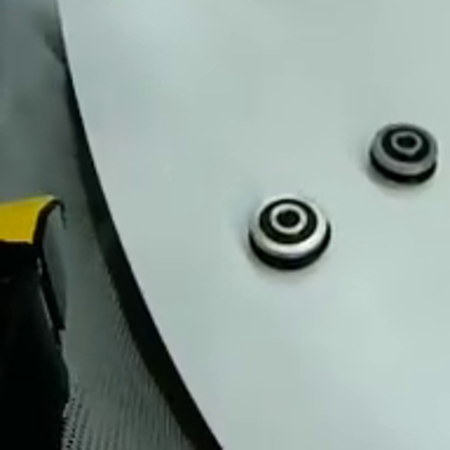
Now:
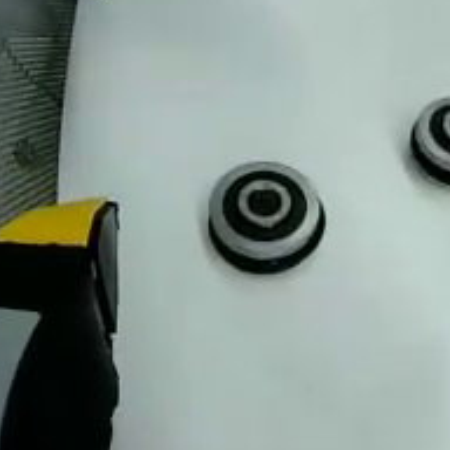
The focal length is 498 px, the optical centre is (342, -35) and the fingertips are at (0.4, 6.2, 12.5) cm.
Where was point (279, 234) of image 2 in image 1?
[301, 238]
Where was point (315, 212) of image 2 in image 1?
[323, 220]
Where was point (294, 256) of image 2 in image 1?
[312, 254]
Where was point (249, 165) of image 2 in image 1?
[272, 195]
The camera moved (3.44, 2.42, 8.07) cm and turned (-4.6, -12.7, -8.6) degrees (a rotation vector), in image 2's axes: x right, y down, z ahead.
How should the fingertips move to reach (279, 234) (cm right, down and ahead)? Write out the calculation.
In image 1: (301, 238)
Lens distortion: large, but it has little effect on this depth
Without the rotation = (301, 238) rotated by (4.6, 12.7, 8.6) degrees = (375, 187)
Disparity in x = 375 - 279 = 96 px
Pixels from centre = 375 - 342 = 33 px
Depth = (focal length * move right - pixels from centre * move ahead) / disparity = (498 * 3.44 - 33 * 8.07) / 96 = (1713.12 - 266.31) / 96 = 1446.81 / 96 = 15.1 cm
Right of the camera ~ -2.1 cm
Down from the camera ~ 9.2 cm
Offset = (right, down, depth) - fingertips = (-2.1, 9.2, 15.1) - (0.4, 6.2, 12.5) = (-2.5, 3.0, 2.6) cm
Is that point where the fingertips would close? no
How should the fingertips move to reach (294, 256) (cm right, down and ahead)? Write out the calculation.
In image 1: (312, 254)
Lens distortion: large, but it has little effect on this depth
Without the rotation = (312, 254) rotated by (4.6, 12.7, 8.6) degrees = (383, 204)
Disparity in x = 383 - 294 = 89 px
Pixels from centre = 383 - 342 = 41 px
Depth = (focal length * move right - pixels from centre * move ahead) / disparity = (498 * 3.44 - 41 * 8.07) / 89 = (1713.12 - 330.87) / 89 = 1382.25 / 89 = 15.5 cm
Right of the camera ~ -1.7 cm
Down from the camera ~ 10.4 cm
Offset = (right, down, depth) - fingertips = (-1.7, 10.4, 15.5) - (0.4, 6.2, 12.5) = (-2.1, 4.2, 3.0) cm
Is that point where the fingertips would close? no
